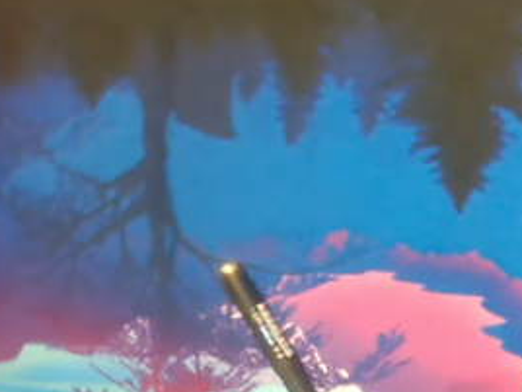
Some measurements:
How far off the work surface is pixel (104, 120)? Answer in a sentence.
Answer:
Its height is 0.0 centimeters.
